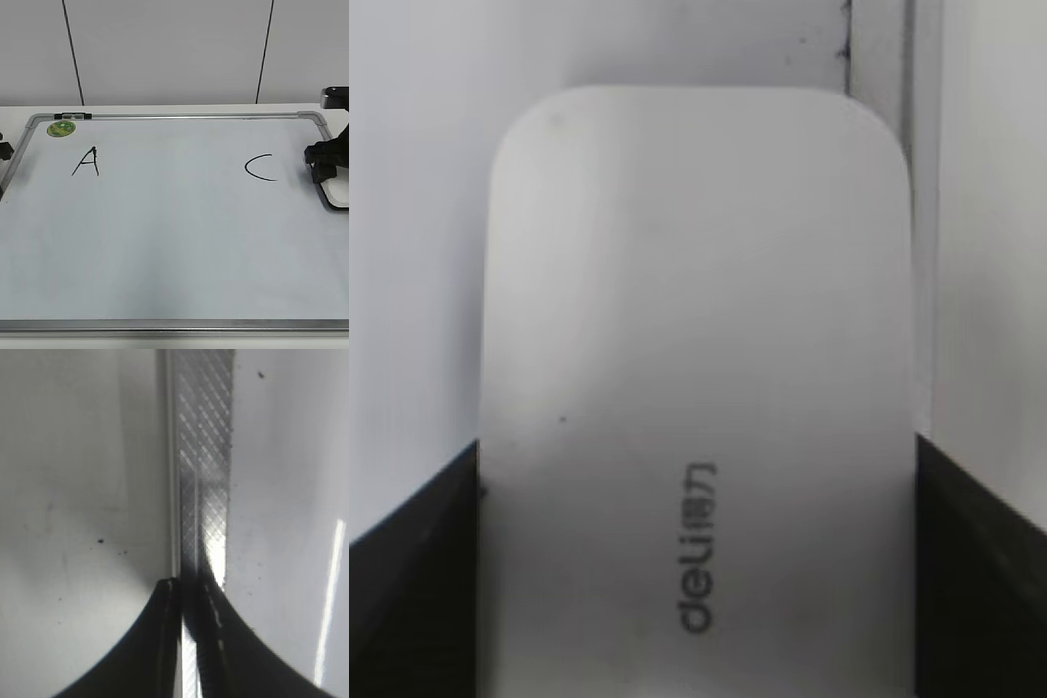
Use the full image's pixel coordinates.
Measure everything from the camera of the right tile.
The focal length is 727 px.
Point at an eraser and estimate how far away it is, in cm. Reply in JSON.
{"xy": [700, 326], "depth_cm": 10.5}
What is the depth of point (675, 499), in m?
0.102
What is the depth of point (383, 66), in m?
0.149
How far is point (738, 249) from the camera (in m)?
0.106
